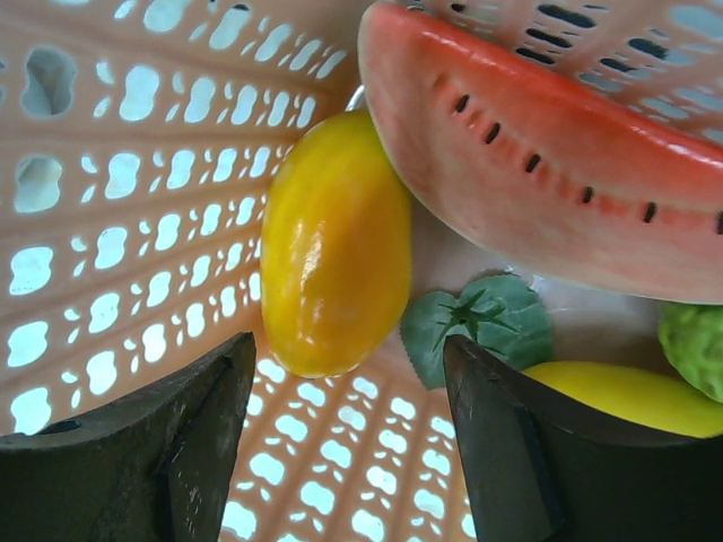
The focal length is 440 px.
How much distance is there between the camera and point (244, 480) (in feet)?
0.519

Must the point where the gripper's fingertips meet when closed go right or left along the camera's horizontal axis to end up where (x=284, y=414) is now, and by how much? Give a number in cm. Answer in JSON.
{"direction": "left", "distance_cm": 2.9}

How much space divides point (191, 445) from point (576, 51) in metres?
0.128

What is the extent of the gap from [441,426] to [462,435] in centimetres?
10.1

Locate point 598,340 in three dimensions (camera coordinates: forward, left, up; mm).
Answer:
(208, -112, -31)

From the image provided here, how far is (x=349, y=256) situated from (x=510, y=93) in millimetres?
82

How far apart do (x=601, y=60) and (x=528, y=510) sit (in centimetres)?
10.5

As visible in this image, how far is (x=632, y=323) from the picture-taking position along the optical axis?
199 mm

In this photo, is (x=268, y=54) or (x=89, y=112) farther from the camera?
(x=268, y=54)

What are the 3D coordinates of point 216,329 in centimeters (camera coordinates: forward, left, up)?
(19.0, 6.2, -2.4)

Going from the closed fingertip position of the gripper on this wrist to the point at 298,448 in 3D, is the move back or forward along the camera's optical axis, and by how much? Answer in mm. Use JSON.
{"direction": "forward", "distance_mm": 28}

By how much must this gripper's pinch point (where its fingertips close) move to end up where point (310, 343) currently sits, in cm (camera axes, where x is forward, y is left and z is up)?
(3.7, 1.8, -0.9)

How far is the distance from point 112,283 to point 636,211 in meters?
0.157

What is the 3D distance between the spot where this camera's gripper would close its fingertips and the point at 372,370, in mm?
88

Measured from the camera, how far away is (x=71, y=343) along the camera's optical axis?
0.126 meters

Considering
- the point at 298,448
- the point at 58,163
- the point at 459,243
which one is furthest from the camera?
the point at 459,243

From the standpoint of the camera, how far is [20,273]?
0.103 metres

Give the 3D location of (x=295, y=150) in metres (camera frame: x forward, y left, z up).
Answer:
(0.179, 0.027, 0.050)

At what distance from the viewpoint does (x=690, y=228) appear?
0.407ft

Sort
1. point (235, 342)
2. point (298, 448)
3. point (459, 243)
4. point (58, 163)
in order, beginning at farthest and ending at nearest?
point (459, 243)
point (298, 448)
point (235, 342)
point (58, 163)

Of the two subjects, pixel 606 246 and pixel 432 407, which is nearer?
pixel 606 246

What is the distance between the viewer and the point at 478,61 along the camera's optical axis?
0.119 metres

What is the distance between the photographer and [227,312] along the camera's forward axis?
0.196m

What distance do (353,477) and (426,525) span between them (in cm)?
3.3

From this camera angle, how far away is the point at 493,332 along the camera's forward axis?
0.720ft

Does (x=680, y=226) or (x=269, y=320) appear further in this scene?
(x=269, y=320)

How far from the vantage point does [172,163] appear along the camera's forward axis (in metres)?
0.132
